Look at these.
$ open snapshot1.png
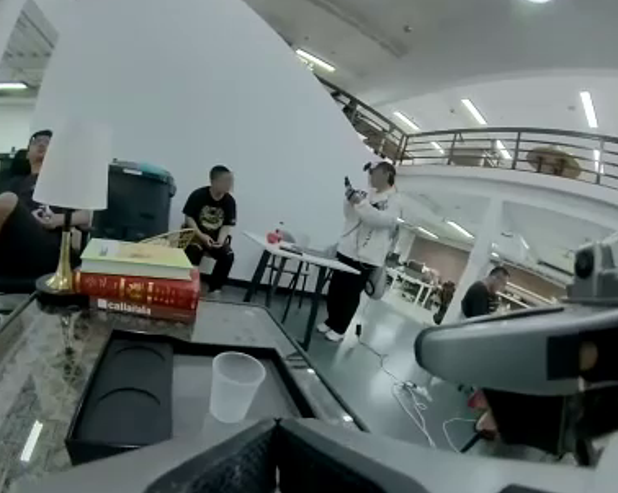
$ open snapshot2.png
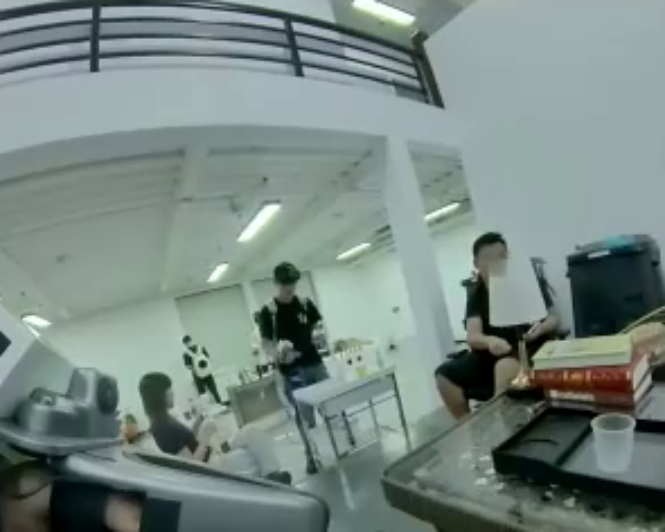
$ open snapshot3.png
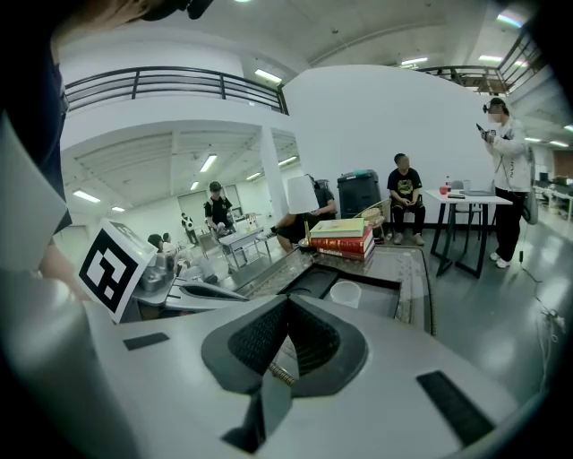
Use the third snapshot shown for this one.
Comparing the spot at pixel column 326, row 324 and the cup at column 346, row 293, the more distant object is the cup at column 346, row 293.
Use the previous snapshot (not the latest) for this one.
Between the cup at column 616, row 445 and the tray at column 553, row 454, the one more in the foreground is the cup.
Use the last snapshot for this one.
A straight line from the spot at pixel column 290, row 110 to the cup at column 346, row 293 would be twelve feet long.
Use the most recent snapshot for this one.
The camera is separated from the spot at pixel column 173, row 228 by fourteen feet.
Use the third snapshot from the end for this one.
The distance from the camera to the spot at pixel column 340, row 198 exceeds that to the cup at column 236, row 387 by ten feet.
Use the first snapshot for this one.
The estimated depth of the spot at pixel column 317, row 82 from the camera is nine feet.
